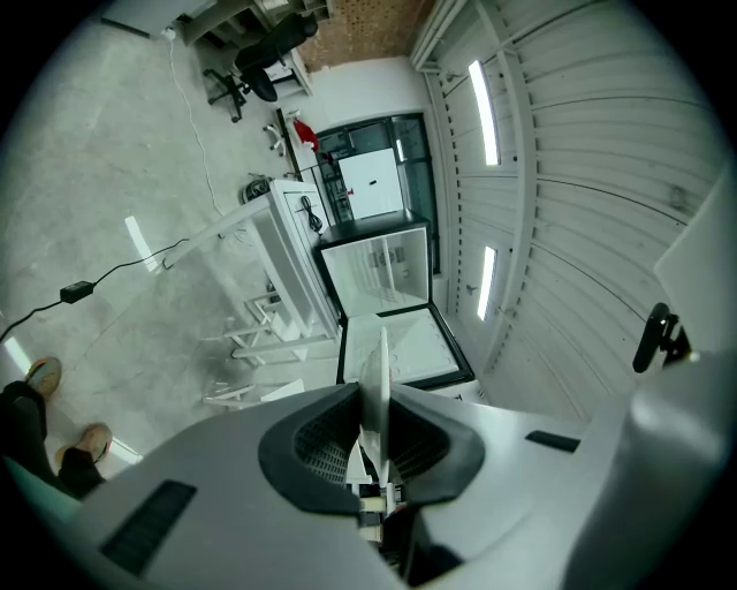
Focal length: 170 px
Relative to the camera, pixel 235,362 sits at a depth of 0.94 metres.
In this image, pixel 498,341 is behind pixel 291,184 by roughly 1.80 metres.
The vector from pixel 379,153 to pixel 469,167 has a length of 1.45 metres.
